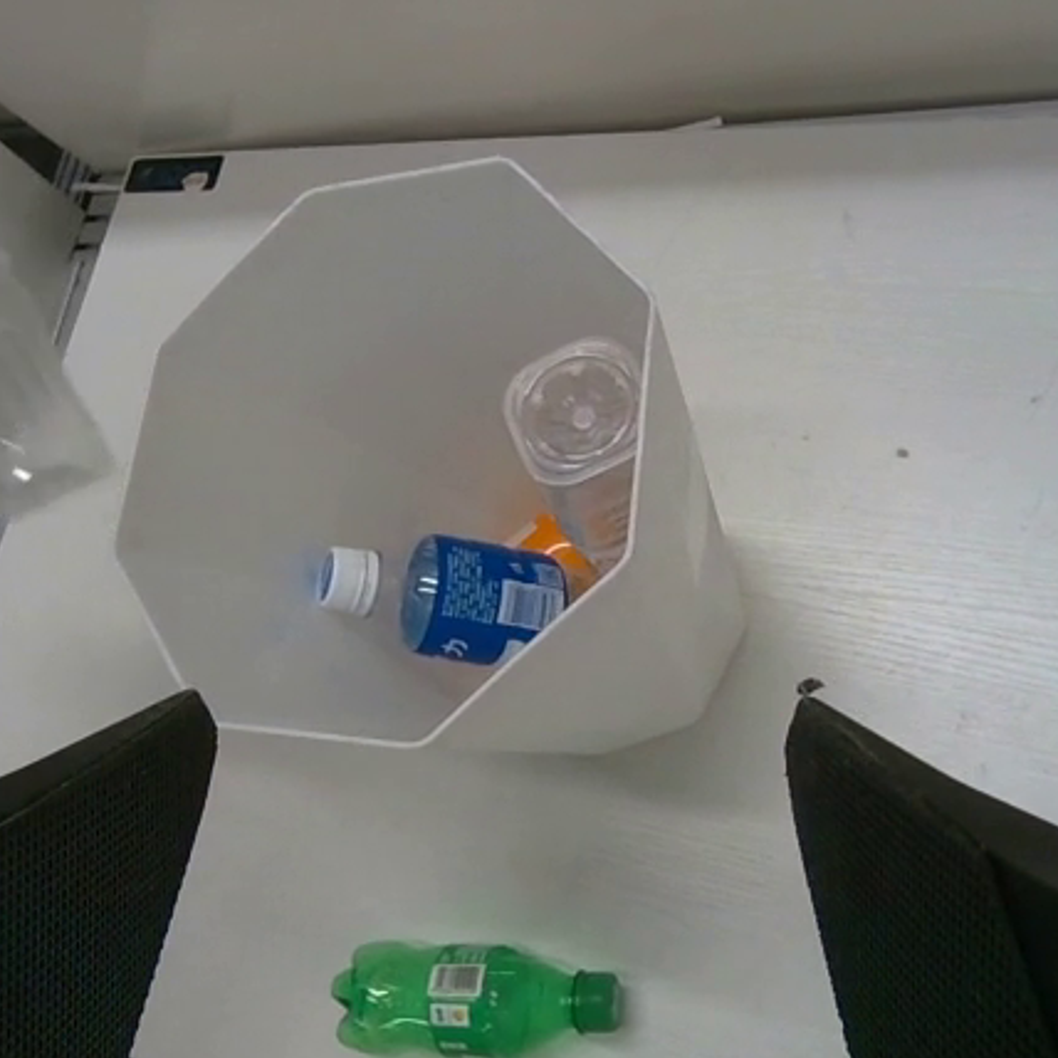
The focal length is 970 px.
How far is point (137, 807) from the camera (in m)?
0.124
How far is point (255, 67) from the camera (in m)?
0.712
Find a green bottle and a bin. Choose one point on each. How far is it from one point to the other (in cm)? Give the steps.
Green bottle: pixel (468, 999), depth ≈ 50.5 cm
Bin: pixel (325, 409), depth ≈ 43.9 cm
Gap across the image ≈ 30.1 cm
Depth gap = 50.5 − 43.9 = 6.6 cm
Straight-line distance = √(gap across the image² + depth gap²) = √(30.1² + 6.6²) = 30.8 cm
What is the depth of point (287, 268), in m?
0.388
